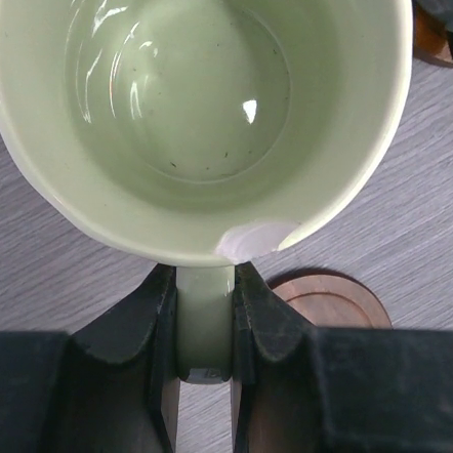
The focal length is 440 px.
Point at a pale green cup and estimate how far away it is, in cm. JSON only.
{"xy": [197, 81], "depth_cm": 15.2}
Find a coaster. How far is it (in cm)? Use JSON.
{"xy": [330, 298], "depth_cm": 23.2}
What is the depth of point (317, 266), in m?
0.235
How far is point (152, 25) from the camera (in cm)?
14.7
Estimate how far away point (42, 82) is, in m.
0.111
